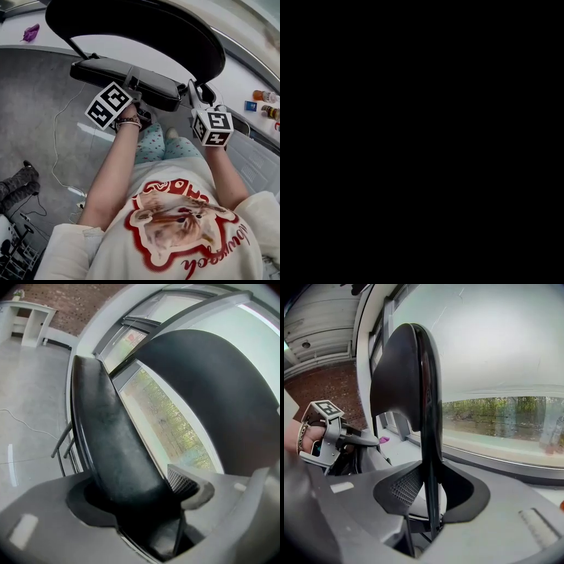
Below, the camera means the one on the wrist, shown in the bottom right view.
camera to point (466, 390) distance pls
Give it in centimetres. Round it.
I'd say 35 centimetres.
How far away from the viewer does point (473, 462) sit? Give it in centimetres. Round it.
I'd say 36 centimetres.
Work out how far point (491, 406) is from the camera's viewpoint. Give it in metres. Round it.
Maybe 0.30 metres.
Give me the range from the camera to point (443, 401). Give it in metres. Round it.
It's about 0.47 metres away.
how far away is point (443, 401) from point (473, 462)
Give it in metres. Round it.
~0.38 metres
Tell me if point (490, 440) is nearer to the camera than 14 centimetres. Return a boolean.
False
